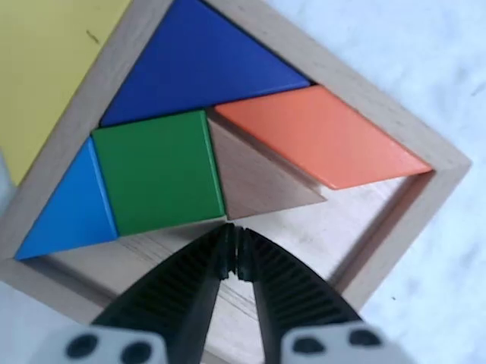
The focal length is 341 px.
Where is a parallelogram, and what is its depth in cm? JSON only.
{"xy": [318, 137], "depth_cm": 11.3}
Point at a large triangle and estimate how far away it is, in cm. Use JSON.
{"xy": [197, 69], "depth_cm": 10.7}
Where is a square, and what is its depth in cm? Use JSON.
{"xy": [155, 170], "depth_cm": 11.1}
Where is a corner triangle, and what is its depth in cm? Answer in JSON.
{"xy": [69, 213], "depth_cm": 11.1}
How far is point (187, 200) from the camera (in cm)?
11.3
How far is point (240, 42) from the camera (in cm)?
10.6
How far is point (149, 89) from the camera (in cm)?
10.7
